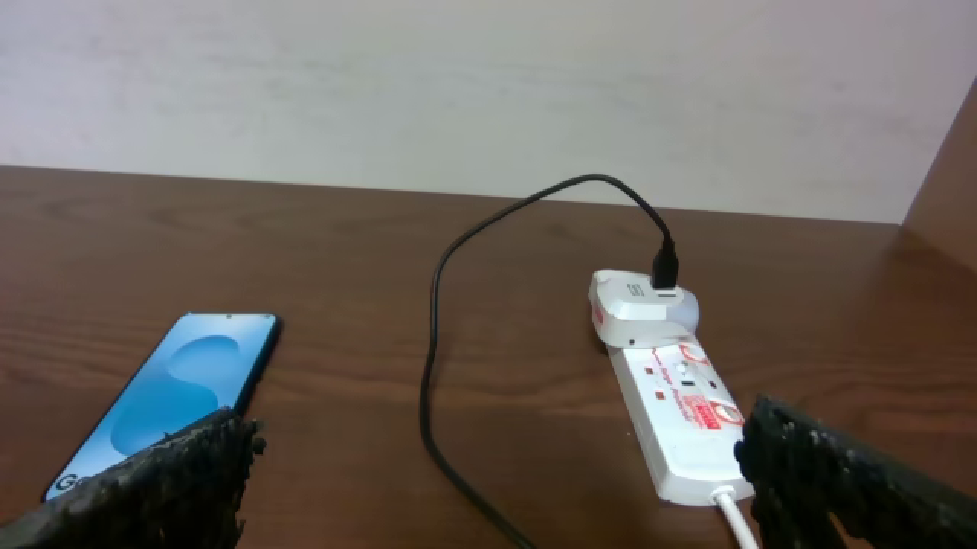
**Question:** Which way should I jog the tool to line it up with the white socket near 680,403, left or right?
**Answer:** right

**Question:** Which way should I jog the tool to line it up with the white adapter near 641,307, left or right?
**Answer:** right

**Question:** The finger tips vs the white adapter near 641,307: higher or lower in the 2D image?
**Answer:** lower

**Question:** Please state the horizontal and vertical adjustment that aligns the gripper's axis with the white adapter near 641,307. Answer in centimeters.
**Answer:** 10.4 to the right, 8.7 down

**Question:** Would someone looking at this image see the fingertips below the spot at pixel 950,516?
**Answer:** no

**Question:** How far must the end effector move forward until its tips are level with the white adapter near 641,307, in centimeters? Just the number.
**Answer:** 21.9

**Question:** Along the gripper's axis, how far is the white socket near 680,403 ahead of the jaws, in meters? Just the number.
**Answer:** 0.170

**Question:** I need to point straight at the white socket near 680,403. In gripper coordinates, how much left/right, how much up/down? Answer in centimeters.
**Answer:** 11.9 to the right, 12.7 down

